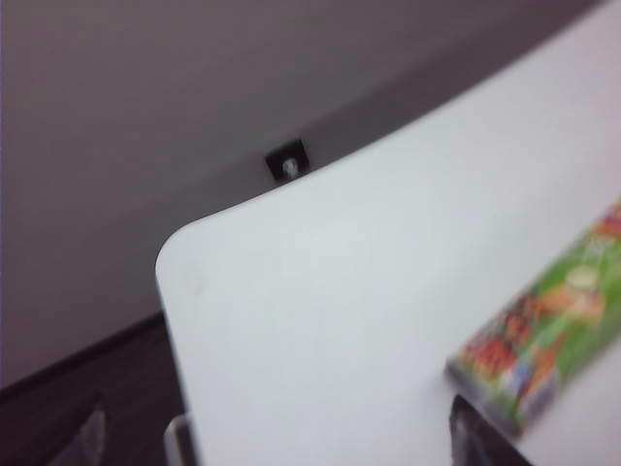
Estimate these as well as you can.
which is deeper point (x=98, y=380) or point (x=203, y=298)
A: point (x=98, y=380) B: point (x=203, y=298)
A: point (x=98, y=380)
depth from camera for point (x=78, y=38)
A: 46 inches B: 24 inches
B: 24 inches
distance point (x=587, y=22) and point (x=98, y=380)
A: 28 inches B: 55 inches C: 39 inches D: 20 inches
B: 55 inches
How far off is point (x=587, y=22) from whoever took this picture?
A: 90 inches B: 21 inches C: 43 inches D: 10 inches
B: 21 inches
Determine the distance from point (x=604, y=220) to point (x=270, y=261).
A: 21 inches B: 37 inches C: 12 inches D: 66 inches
C: 12 inches
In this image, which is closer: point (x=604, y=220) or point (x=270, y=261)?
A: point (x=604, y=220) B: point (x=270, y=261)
A: point (x=604, y=220)
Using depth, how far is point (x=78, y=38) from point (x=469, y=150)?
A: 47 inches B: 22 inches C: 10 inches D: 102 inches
B: 22 inches
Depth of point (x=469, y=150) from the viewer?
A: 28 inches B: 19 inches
B: 19 inches
